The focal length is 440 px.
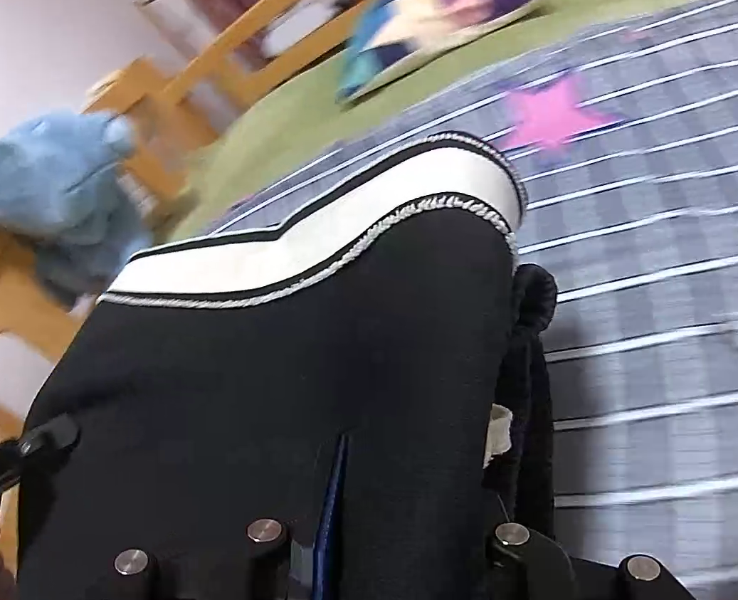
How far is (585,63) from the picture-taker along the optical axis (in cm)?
32.1

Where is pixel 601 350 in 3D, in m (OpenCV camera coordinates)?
(0.116, 0.024, 0.199)

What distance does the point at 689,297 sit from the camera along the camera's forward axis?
0.183 meters

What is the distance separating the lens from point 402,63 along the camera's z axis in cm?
60.7

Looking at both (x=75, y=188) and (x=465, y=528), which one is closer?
(x=465, y=528)

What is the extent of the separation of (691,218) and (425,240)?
7.76 inches

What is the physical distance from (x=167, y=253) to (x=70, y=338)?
74.6cm

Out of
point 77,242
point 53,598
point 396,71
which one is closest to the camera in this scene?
point 53,598

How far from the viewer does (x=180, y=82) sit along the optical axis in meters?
1.045

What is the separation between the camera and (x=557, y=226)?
26.4 centimetres

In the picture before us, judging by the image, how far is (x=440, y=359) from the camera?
9.8 cm

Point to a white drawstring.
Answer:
(499, 433)

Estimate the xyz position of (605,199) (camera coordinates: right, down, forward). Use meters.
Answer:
(0.152, -0.068, 0.253)

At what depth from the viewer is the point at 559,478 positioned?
172mm

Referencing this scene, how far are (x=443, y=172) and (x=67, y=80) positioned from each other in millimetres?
2004

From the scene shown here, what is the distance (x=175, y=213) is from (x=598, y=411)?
1.064 meters

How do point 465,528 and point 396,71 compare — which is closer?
point 465,528

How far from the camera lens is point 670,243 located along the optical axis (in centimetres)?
20.7

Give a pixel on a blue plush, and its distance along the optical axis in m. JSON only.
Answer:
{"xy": [47, 195], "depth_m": 0.639}
